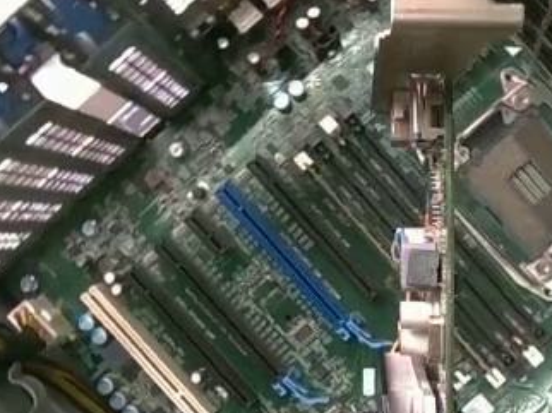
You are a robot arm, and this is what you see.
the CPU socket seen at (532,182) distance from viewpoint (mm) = 324
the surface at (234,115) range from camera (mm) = 346
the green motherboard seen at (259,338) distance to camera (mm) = 339
